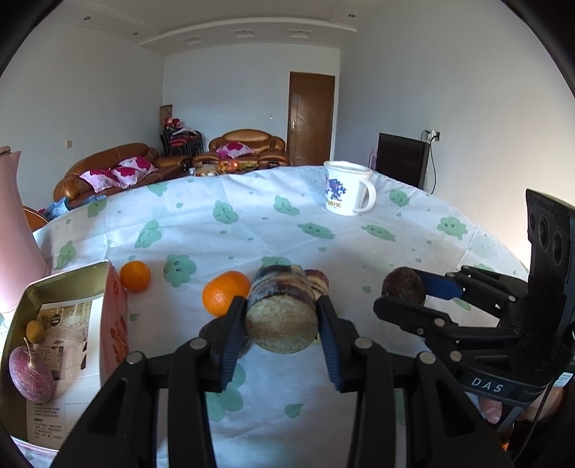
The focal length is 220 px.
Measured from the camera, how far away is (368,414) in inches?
1.74

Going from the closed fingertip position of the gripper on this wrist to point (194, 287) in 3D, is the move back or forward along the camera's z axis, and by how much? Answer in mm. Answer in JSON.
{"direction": "forward", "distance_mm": 99}

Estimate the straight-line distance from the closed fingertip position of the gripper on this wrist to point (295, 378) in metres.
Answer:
0.070

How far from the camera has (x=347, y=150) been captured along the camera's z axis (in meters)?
3.453

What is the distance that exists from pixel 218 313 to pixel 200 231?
0.195m

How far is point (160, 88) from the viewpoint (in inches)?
122.86

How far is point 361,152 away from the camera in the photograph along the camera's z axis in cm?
286.8

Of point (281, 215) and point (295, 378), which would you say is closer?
point (295, 378)

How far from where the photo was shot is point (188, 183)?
389 mm

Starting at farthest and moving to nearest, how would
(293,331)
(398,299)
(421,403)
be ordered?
(398,299), (293,331), (421,403)

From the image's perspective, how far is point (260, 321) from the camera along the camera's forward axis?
4.00 inches

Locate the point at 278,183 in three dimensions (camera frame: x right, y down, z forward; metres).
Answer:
(-0.006, -0.134, 0.457)

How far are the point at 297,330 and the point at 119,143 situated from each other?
3.765 meters

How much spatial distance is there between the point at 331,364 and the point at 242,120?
4.459 m

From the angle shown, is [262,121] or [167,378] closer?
[167,378]

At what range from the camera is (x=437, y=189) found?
50.18 inches

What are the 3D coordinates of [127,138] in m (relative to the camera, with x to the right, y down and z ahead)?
(-2.474, -1.738, 2.571)

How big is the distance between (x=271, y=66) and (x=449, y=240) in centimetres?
449.9

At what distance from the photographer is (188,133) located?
11.272 ft

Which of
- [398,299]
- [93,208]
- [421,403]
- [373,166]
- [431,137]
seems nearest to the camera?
[421,403]

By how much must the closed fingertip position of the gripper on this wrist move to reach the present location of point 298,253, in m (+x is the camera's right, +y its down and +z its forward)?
(0.023, -0.025, 0.167)

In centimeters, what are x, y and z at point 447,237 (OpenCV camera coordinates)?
(32.4, -1.7, 33.6)

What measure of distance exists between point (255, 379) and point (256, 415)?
0.100ft

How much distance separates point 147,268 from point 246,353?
15.2cm

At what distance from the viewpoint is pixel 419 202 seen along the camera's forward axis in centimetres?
41.1

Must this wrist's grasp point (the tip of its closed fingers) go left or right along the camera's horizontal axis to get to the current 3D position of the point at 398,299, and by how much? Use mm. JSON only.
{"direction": "right", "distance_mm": 77}

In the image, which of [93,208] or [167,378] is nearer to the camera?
[167,378]
